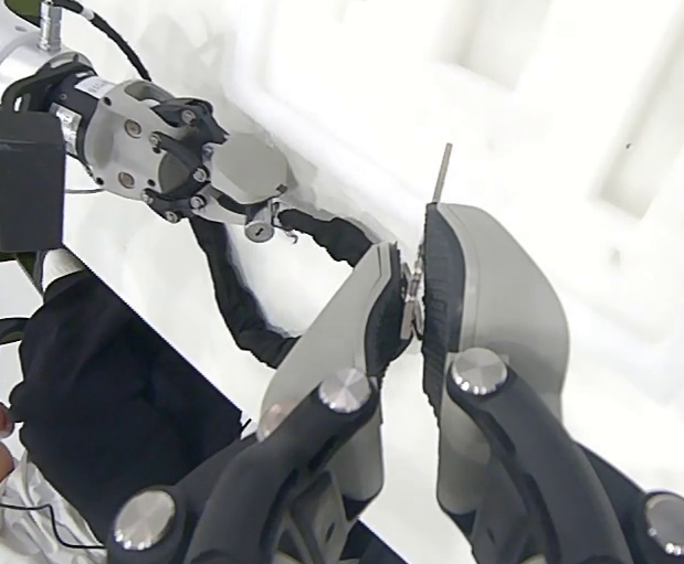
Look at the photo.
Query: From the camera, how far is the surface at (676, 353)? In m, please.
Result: Close to 0.18 metres.
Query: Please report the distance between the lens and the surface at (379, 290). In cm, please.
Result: Around 11 centimetres.
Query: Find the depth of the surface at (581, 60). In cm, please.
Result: Looks like 19 centimetres.
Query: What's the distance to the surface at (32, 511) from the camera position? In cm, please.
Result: 87 centimetres from the camera.
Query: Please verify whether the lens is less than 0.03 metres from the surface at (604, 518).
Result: no
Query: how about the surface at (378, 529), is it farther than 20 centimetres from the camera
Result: yes
